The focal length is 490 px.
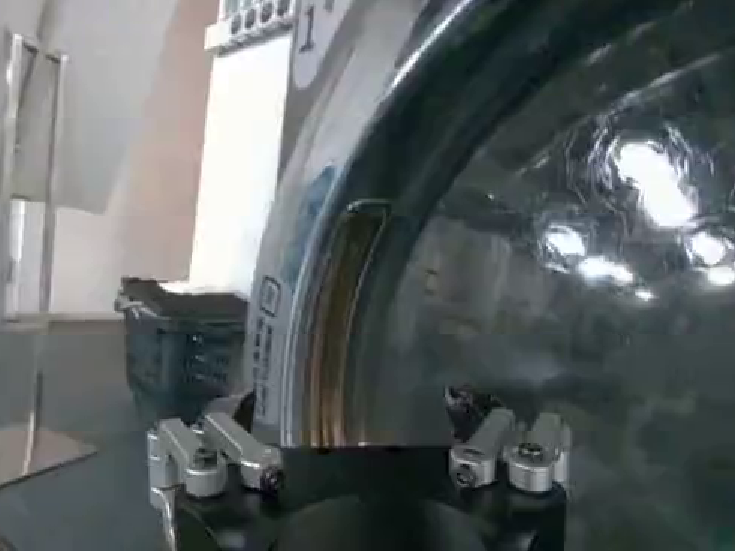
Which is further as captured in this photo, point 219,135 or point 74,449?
point 219,135

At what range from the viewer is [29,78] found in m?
1.026

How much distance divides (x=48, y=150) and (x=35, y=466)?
0.751 m

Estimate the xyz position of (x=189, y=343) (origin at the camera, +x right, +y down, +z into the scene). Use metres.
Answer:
(-0.543, 0.207, 1.441)

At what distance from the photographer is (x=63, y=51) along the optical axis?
107.3cm

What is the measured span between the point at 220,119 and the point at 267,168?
1.047 ft

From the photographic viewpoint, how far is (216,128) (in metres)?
1.682

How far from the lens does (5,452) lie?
3.644ft

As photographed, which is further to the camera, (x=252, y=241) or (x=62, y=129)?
(x=252, y=241)

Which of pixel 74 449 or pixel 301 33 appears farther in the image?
pixel 74 449

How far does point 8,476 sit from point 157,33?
1.151 m

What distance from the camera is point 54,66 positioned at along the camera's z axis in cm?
106.3

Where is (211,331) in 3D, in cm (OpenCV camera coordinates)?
(-48.1, 17.3, 146.9)

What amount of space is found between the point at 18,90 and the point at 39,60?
9.2 cm

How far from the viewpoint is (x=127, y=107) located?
49.41 inches

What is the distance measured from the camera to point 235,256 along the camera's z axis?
1.608 meters

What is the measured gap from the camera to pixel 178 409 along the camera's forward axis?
1454 mm
